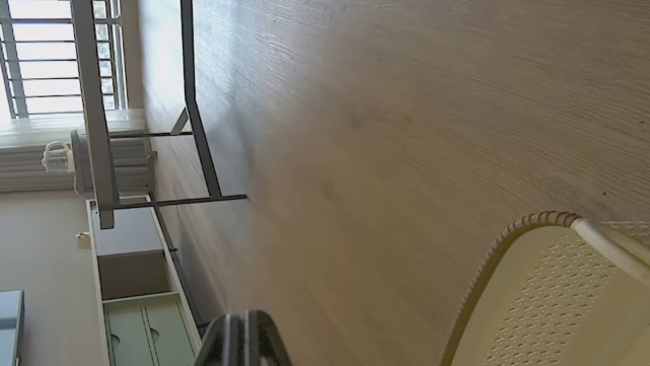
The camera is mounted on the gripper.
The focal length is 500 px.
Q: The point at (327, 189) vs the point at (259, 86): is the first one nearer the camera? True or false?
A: true
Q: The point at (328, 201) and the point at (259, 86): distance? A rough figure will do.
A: ~50cm
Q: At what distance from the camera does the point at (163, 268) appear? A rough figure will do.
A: Looks like 228cm.
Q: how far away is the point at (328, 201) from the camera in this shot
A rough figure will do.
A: About 108cm from the camera.
